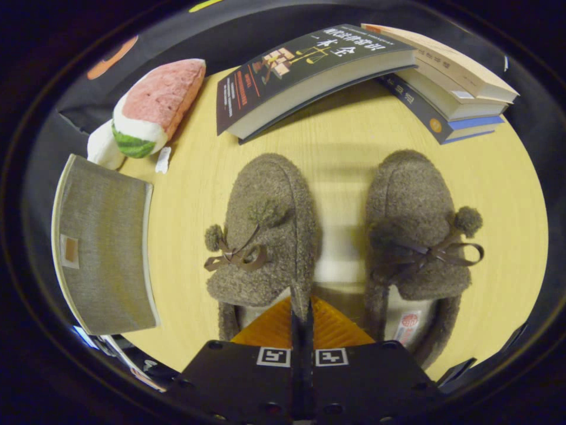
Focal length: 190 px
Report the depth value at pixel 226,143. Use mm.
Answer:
251 millimeters
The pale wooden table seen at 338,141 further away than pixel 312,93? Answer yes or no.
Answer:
yes
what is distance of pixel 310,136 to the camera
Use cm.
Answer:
21.6 centimeters
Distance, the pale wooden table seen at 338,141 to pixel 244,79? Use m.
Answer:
0.178 meters
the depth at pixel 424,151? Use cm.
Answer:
16.7 centimeters
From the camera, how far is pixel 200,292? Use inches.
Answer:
8.0 inches
